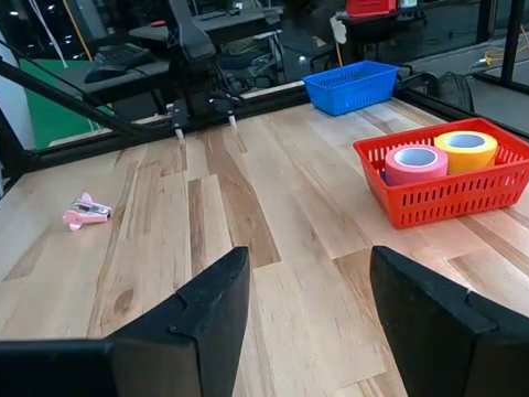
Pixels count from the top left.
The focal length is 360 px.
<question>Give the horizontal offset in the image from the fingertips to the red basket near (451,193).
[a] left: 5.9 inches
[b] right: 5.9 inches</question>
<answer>b</answer>
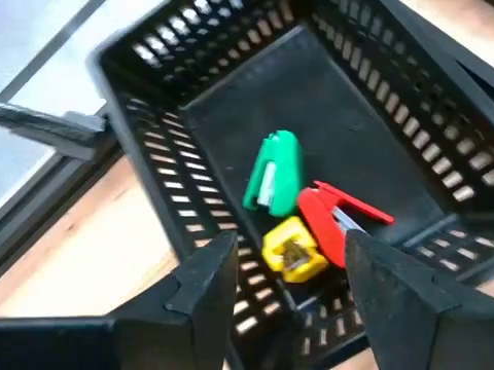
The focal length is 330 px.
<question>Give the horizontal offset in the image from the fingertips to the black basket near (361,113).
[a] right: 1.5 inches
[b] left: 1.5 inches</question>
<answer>a</answer>
